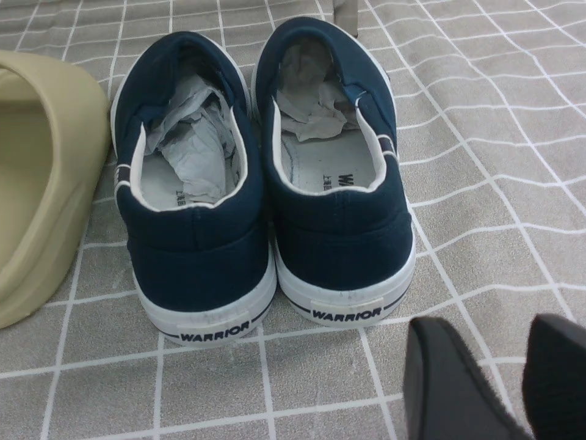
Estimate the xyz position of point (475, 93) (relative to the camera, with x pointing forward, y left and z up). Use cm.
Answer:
(41.1, -13.2, 9.1)

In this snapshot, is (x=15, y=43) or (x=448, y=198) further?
(x=15, y=43)

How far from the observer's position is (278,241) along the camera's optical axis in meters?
0.261

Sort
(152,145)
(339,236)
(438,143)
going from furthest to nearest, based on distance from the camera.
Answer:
(438,143) → (152,145) → (339,236)

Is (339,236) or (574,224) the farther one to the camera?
(574,224)

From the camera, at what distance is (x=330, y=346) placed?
0.848ft

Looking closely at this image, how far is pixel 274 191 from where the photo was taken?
241mm

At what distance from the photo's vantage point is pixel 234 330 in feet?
0.831

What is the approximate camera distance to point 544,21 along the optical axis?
1.616 ft

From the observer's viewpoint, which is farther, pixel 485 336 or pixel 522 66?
pixel 522 66

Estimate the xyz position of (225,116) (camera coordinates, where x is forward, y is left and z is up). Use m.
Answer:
(0.292, 0.036, 0.055)

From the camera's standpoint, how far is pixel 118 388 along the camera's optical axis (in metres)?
0.248

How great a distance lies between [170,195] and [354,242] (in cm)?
10.3

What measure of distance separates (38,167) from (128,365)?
15.7 centimetres

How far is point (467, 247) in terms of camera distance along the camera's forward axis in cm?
29.9

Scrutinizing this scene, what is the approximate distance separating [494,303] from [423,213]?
7.0cm

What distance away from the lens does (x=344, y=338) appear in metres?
0.261

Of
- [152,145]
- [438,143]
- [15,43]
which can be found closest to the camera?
[152,145]

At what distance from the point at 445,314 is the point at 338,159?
0.098 m

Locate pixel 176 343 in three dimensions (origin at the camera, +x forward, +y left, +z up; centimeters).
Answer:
(26.4, 5.6, -6.0)

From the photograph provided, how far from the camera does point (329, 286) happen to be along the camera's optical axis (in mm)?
246

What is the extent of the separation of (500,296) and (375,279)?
0.235ft

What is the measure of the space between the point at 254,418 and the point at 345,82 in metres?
0.156
